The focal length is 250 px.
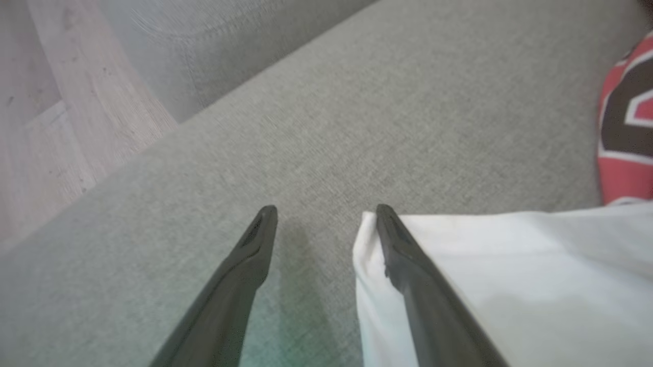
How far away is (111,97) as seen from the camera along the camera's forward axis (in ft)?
2.098

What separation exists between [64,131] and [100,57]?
252 mm

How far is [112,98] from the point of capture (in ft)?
2.094

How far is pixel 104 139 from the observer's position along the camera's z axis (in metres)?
0.597

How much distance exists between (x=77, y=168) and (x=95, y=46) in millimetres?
422

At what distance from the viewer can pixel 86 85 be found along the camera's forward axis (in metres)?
0.658

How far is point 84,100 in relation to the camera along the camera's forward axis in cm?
64.2

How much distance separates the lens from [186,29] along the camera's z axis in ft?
0.726

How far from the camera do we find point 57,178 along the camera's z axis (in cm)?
56.6

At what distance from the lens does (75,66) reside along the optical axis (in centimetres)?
68.6

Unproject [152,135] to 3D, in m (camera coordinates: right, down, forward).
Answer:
(-0.420, -0.144, 0.589)

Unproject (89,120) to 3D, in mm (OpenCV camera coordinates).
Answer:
(-617, -194, 618)

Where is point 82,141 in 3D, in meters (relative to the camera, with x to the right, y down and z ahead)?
(-0.612, -0.133, 0.598)

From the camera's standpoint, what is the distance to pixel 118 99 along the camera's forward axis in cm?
63.6
